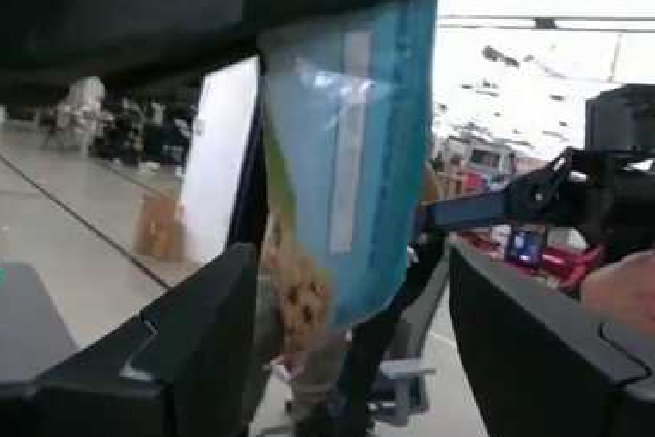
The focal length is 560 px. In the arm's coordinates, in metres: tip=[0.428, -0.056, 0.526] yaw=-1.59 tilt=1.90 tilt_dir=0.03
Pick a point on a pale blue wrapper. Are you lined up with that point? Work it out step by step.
Pale blue wrapper: at (348, 114)
Going straight down, the gripper lands at: (353, 267)
Gap right in the picture ≈ -0.006 m
Gap up in the picture ≈ -0.001 m
Picture right, in the arm's axes = (cos(yaw), sin(yaw)) = (cos(-1.59), sin(-1.59)) = (-0.019, -1.000)
Picture up, in the arm's axes = (-sin(yaw), cos(yaw)) = (1.000, -0.019)
Move = gap right × picture right + gap up × picture up = -0.006 × (-0.019, -1.000) + (-0.001) × (1.000, -0.019) = (-0.001, 0.006) m
Goal = tip + move = (0.428, -0.056) + (-0.001, 0.006) = (0.427, -0.050) m
Length of the move = √((-0.001)² + 0.006²) = 0.006 m
Lined up (within 0.02 m)? 0.006 < 0.02, so yes
